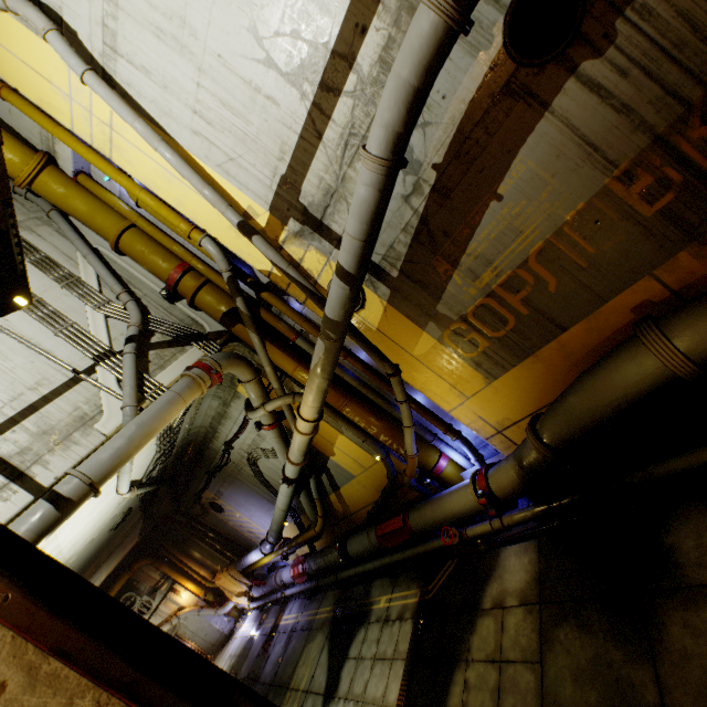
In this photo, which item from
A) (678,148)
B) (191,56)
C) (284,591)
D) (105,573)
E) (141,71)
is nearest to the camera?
(678,148)

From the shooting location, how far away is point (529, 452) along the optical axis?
625 centimetres

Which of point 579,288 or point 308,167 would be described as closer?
point 579,288

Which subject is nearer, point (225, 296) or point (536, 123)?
point (536, 123)

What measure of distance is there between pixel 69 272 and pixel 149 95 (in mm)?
4191

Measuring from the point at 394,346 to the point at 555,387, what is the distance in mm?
3115

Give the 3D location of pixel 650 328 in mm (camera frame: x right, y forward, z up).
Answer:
(3779, 4504, 317)

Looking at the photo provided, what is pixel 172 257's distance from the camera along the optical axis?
27.9 feet

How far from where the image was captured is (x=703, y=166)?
4.22 meters

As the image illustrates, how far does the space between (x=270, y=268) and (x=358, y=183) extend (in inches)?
133

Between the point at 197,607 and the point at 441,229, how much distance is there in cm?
2300

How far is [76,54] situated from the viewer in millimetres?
5867

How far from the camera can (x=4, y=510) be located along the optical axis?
532 centimetres

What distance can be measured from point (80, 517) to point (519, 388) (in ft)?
32.3

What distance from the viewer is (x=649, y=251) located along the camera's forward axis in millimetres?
4891

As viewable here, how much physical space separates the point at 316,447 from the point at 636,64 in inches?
397

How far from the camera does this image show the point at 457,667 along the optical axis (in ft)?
19.6

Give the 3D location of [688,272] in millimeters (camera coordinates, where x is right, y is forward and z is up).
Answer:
(4609, 4859, 1116)

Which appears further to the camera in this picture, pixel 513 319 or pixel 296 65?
pixel 513 319

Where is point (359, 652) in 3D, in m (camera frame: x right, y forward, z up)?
(0.15, 8.55, -7.23)

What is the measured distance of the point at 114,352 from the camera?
7.32 metres

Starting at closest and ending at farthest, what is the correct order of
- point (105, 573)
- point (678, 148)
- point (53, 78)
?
point (678, 148)
point (53, 78)
point (105, 573)

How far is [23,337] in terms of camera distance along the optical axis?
22.3 ft
